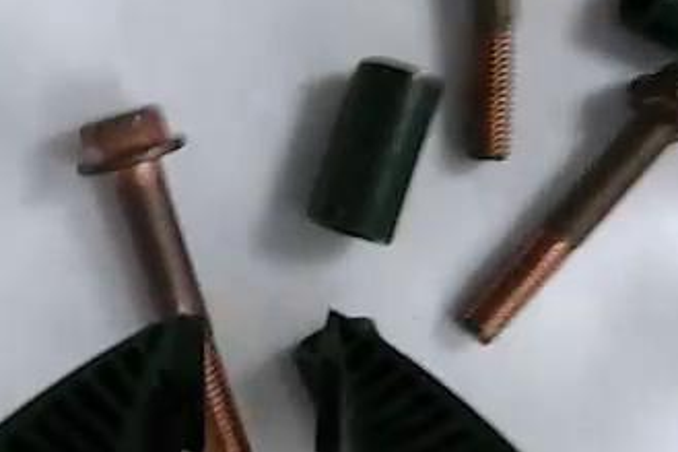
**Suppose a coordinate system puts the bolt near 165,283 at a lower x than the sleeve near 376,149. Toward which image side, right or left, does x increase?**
Right

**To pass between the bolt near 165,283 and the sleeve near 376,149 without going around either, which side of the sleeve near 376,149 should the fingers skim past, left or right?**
Left

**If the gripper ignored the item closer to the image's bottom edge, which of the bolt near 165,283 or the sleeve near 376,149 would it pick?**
The sleeve

